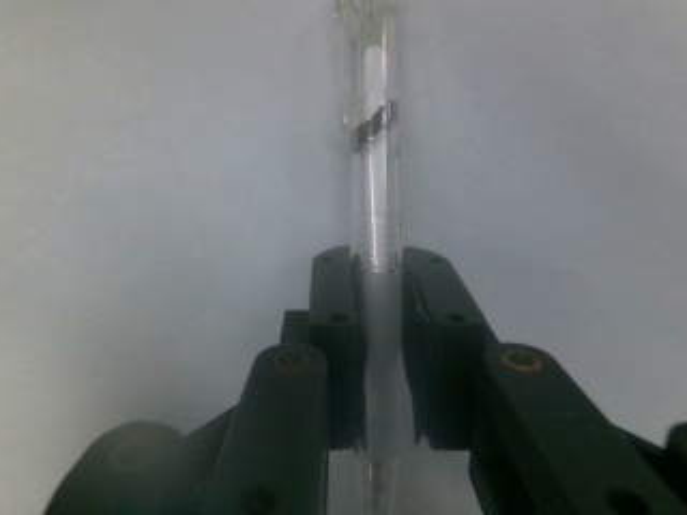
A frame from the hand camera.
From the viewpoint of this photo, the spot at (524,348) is 7.2 centimeters away.
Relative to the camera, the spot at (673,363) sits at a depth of 12.0 centimeters.
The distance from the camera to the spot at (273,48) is 12.8 centimeters.
